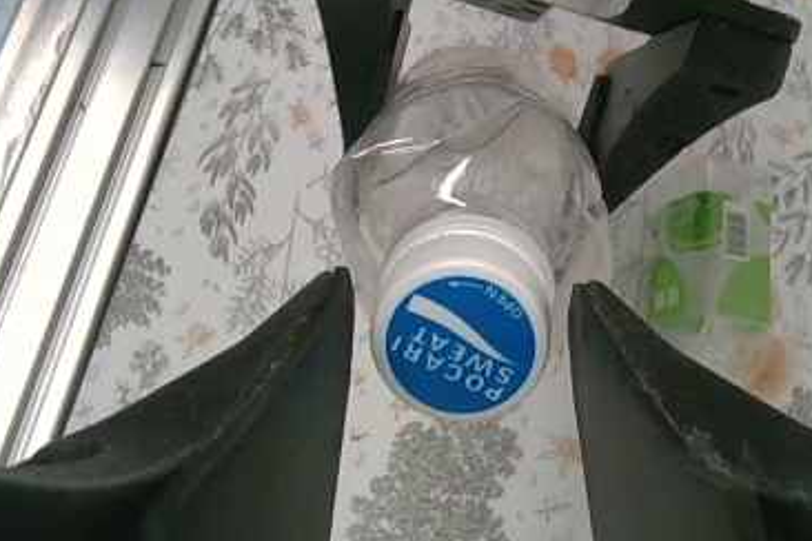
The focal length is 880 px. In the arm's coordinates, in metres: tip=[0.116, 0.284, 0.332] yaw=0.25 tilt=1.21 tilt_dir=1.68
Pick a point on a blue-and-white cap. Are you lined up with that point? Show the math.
Blue-and-white cap: at (460, 335)
Spot straight below the gripper: (460, 299)
Gap right in the picture ≈ -0.002 m
Gap up in the picture ≈ -0.008 m
Picture right, in the arm's axes = (cos(yaw), sin(yaw)) = (cos(0.25), sin(0.25)) = (0.969, 0.247)
Picture up, in the arm's axes = (-sin(yaw), cos(yaw)) = (-0.247, 0.969)
Move = gap right × picture right + gap up × picture up = -0.002 × (0.969, 0.247) + (-0.008) × (-0.247, 0.969) = (0.000, -0.008) m
Target = tip + move = (0.116, 0.284) + (0.000, -0.008) = (0.116, 0.276) m
Length of the move = √(0.000² + (-0.008)²) = 0.008 m
Lined up (within 0.02 m)? 0.008 < 0.02, so yes
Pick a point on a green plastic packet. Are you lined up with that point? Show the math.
Green plastic packet: at (715, 253)
Spot straight below the gripper: (460, 299)
Gap right in the picture ≈ 0.245 m
Gap up in the picture ≈ 0.090 m
Picture right, in the arm's axes = (cos(yaw), sin(yaw)) = (cos(0.25), sin(0.25)) = (0.969, 0.247)
Picture up, in the arm's axes = (-sin(yaw), cos(yaw)) = (-0.247, 0.969)
Move = gap right × picture right + gap up × picture up = 0.245 × (0.969, 0.247) + 0.090 × (-0.247, 0.969) = (0.215, 0.148) m
Target = tip + move = (0.116, 0.284) + (0.215, 0.148) = (0.331, 0.432) m
Length of the move = √(0.215² + 0.148²) = 0.261 m
Lined up (within 0.02 m)? 0.261 ≥ 0.02, so no
